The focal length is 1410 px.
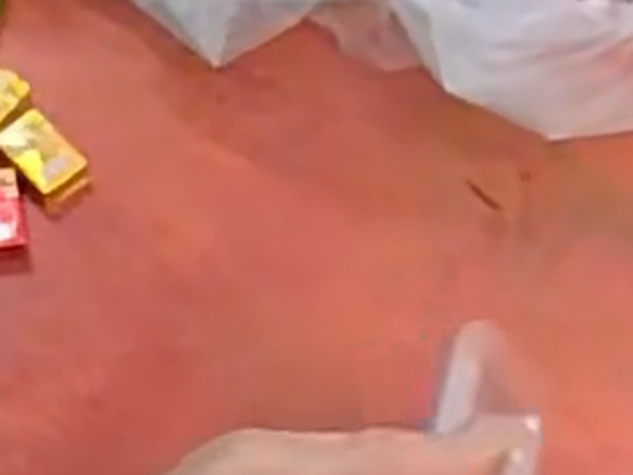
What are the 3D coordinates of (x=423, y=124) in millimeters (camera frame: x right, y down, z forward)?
(31, -34, 434)

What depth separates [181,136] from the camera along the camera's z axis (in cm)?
41.6

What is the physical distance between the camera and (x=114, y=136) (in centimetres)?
41.4

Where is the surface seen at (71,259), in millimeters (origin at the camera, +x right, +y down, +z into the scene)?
(-69, 6, 395)

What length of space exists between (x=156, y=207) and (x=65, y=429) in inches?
2.81

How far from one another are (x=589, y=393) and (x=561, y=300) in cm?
2.7

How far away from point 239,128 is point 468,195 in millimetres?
69

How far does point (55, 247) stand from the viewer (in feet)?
1.301

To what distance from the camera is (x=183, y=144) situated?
416 millimetres

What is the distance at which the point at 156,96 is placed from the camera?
421 mm

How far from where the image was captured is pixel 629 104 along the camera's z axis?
411 millimetres

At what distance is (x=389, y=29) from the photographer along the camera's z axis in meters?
0.442

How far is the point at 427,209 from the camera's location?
0.420m

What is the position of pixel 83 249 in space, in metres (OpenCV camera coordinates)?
(-0.066, 0.004, 0.397)

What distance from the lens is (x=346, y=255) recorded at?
0.408 m
